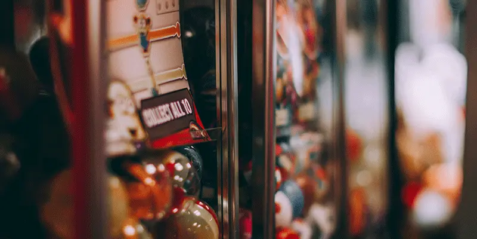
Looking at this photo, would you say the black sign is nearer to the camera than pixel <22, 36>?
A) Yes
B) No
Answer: B
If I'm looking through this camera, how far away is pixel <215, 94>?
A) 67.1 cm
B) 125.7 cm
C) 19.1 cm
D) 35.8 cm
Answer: A
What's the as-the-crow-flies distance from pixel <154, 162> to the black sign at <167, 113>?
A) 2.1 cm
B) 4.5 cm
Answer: B
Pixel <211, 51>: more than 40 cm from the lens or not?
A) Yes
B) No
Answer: A
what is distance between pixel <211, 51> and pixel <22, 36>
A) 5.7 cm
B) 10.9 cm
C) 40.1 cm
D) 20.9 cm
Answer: D
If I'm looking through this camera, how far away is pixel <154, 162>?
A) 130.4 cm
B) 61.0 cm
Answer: B
